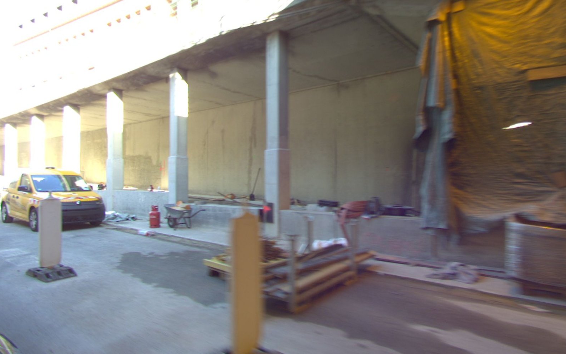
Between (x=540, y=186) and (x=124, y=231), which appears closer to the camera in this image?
(x=540, y=186)

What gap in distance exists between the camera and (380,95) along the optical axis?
11684 mm

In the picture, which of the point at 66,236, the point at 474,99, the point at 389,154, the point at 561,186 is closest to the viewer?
the point at 561,186

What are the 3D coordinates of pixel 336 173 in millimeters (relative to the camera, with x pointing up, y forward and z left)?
(122, 12765, -1934)

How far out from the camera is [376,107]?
11730mm

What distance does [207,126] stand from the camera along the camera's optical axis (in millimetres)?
17404

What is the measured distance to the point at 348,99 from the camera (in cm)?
1245

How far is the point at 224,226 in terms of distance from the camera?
9453 mm

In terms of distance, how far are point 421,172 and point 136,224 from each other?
29.3ft

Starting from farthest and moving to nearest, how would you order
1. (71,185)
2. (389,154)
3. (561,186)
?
(71,185)
(389,154)
(561,186)

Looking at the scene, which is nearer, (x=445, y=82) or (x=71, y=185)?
(x=445, y=82)

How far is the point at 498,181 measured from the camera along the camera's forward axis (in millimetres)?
5273

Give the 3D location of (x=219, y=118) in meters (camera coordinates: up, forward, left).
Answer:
(2.68, 16.87, 2.99)

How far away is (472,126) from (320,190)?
7974 mm

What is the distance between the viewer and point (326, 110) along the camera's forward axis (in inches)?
514

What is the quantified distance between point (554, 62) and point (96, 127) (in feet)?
79.7

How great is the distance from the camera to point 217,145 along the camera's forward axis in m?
16.9

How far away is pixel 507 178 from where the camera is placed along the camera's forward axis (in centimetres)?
516

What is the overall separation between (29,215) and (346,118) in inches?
398

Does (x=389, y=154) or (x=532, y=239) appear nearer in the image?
(x=532, y=239)

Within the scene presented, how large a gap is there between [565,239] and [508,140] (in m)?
1.82

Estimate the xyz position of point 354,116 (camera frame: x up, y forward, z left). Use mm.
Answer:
(2045, 12299, -2512)

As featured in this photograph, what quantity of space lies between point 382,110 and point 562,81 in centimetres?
690
